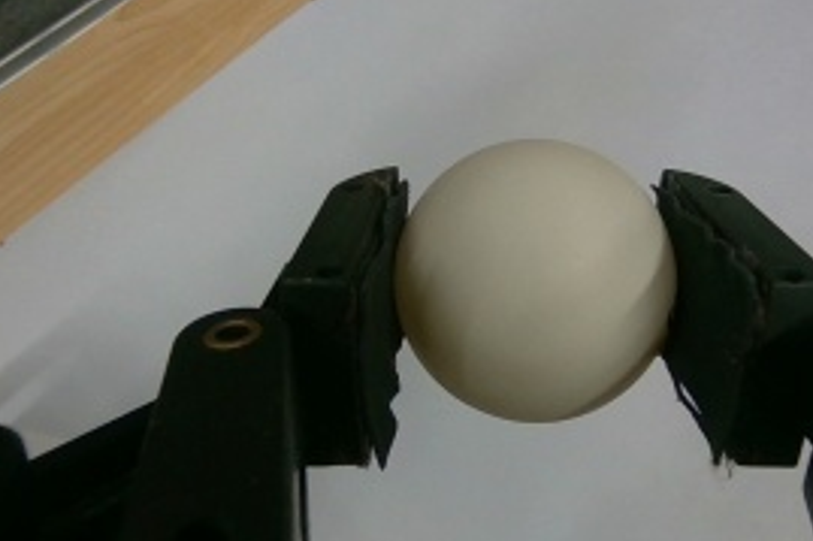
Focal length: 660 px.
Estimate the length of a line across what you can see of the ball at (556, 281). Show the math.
Actual size ~ 3.9 cm
Endpoints: (397, 281), (675, 281)
Apparent size = 675 - 397 = 278 px
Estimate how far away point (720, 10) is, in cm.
35.8
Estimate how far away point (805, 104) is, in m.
0.34
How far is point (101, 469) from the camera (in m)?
0.07
